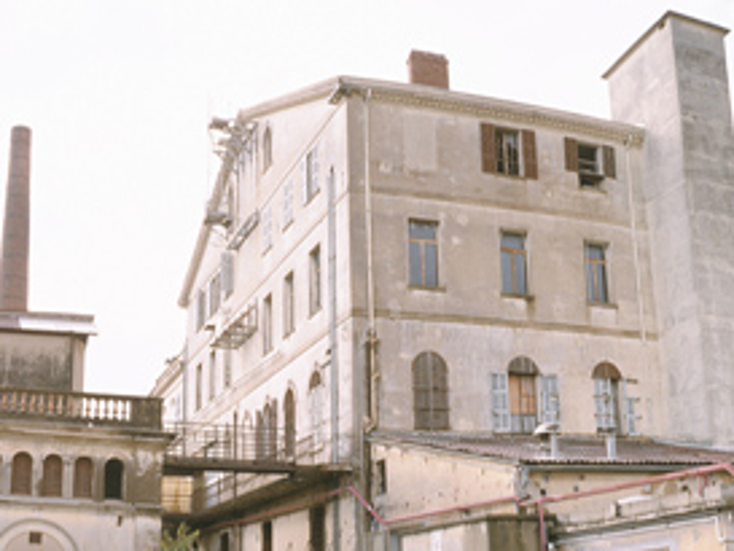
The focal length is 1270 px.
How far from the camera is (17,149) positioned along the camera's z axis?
45179mm

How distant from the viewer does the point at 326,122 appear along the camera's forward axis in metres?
34.3

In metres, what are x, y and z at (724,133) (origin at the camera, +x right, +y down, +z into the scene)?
(9.50, -3.82, 35.62)

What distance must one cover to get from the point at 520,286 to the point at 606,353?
286cm

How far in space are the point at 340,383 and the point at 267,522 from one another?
6.98m

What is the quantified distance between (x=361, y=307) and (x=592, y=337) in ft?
21.6

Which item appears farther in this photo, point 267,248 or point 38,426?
point 267,248

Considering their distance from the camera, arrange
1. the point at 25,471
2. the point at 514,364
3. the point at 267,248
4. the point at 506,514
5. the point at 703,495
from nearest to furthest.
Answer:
the point at 703,495 < the point at 506,514 < the point at 25,471 < the point at 514,364 < the point at 267,248

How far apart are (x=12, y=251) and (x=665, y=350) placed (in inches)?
880

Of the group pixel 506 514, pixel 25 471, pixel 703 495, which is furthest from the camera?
pixel 25 471

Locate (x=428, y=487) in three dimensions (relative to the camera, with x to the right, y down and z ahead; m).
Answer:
(1.26, 4.47, 26.96)

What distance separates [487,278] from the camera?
33187 millimetres

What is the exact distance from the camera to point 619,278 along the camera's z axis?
3500 cm

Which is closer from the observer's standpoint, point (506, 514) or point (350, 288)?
point (506, 514)

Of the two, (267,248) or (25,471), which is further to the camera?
(267,248)

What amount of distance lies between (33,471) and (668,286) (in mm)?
17445

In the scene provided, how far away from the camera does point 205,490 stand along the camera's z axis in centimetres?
4179

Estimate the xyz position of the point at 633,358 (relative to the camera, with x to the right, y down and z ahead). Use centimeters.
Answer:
(689, 220, 3433)

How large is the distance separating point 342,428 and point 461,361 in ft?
11.5

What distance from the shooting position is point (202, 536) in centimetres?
4243

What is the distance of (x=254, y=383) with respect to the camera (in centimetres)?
3882

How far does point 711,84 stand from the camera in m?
35.8

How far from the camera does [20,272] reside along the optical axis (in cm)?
4356
